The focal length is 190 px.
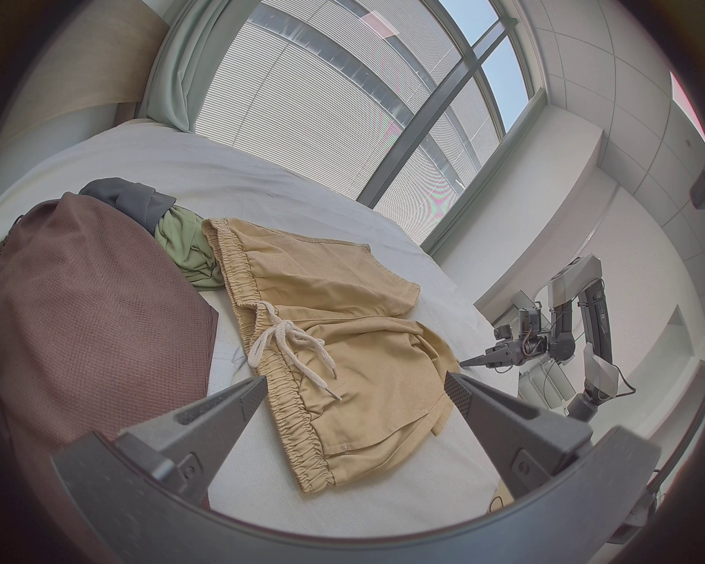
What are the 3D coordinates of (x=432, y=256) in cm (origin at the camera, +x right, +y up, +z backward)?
(93.1, 31.1, -208.3)

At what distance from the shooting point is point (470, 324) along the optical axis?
2.310 ft

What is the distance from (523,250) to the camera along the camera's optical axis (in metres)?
1.449

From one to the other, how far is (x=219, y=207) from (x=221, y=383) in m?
0.333

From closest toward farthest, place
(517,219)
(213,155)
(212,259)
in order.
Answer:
1. (212,259)
2. (213,155)
3. (517,219)

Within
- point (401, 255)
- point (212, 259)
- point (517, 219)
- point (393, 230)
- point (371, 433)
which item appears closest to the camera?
point (371, 433)

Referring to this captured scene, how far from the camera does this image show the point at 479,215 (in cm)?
172.5

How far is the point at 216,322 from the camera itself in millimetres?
169

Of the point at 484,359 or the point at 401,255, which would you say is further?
the point at 401,255

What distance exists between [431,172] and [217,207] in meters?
1.745

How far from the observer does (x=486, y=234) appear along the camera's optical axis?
1.691 meters

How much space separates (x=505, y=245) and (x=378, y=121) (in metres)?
1.631

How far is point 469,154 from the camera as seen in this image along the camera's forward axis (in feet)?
4.809

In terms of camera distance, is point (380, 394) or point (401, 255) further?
point (401, 255)

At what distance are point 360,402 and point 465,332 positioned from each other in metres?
0.536

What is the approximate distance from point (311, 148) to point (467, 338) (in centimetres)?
131.8

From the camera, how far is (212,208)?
0.967 feet

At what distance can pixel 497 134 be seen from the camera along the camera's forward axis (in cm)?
139.7

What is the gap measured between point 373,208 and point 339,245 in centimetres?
112.2

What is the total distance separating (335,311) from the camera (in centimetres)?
27.8

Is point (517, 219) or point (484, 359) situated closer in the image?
point (484, 359)

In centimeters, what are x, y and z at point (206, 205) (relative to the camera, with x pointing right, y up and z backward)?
(-27.5, 14.7, -28.8)

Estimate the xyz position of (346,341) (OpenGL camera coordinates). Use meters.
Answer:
(-0.008, -0.082, -0.260)
